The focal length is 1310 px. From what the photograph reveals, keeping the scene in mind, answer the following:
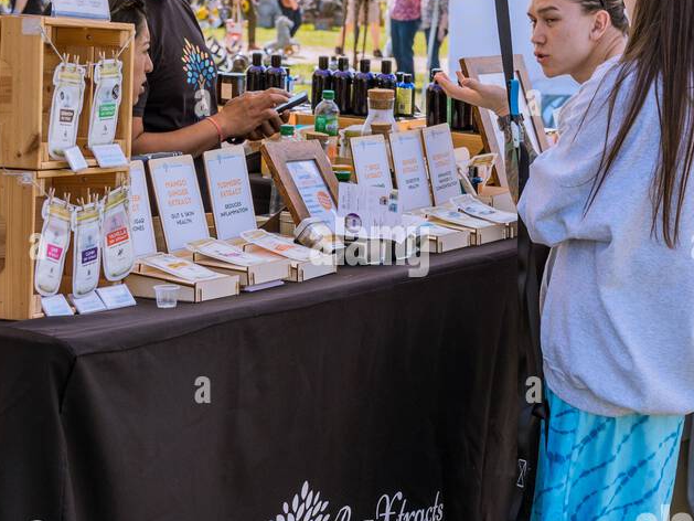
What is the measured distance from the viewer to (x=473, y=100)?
11.2ft

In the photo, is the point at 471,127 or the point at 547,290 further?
the point at 471,127

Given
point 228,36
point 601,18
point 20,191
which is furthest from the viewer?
point 228,36

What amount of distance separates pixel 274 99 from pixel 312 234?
48 cm

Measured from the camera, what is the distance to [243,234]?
9.57 ft

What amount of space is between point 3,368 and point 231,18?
20.3 metres

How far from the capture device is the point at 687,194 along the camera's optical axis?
2.49m

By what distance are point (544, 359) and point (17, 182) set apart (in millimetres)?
1105

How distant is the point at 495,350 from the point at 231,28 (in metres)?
18.6

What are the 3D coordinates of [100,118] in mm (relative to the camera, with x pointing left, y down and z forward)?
(451, -260, 2427)

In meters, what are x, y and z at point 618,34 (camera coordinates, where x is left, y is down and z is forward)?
(-0.62, -0.51, 2.99)

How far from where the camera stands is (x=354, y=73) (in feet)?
13.0

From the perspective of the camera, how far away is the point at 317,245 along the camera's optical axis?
2.91 meters

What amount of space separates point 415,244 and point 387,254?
8 cm

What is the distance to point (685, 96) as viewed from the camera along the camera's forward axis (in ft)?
8.02

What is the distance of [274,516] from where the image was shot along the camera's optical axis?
268cm

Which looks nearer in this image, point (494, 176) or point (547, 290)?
point (547, 290)

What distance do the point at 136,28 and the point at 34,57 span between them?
0.86m

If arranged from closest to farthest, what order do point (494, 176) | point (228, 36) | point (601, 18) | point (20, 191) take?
point (20, 191), point (601, 18), point (494, 176), point (228, 36)

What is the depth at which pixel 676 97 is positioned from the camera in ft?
8.00

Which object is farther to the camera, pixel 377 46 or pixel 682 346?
pixel 377 46

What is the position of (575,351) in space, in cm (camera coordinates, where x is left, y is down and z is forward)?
(-45, 18, 258)

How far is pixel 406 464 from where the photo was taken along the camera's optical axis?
301 centimetres
